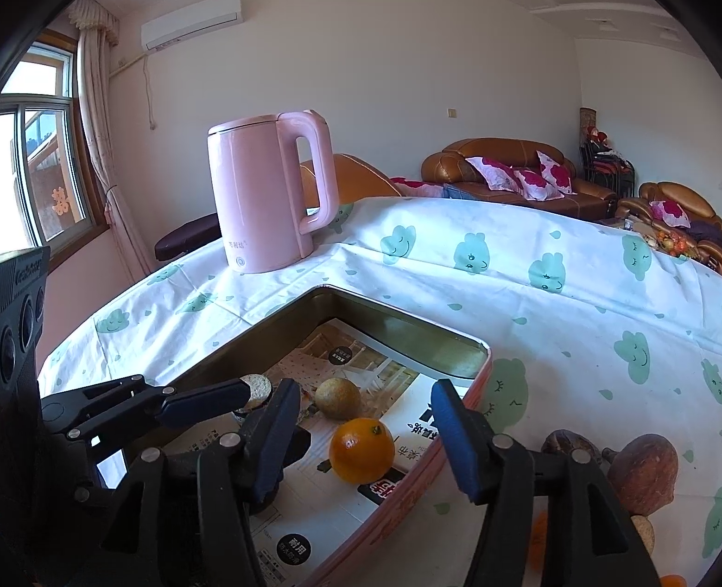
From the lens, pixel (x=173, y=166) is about 1.640 meters away.
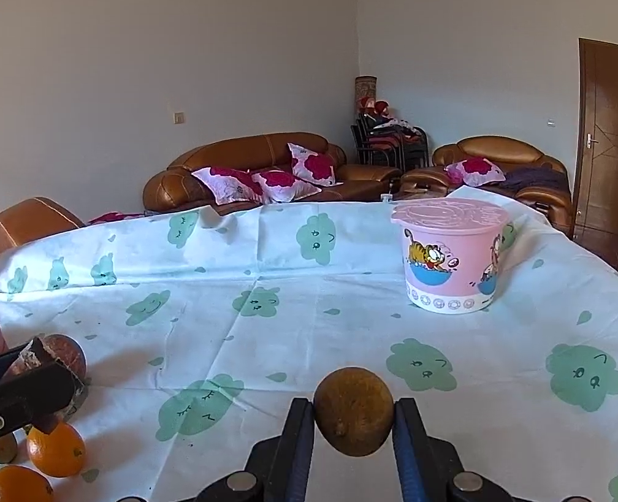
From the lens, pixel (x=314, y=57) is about 3.717 meters away.
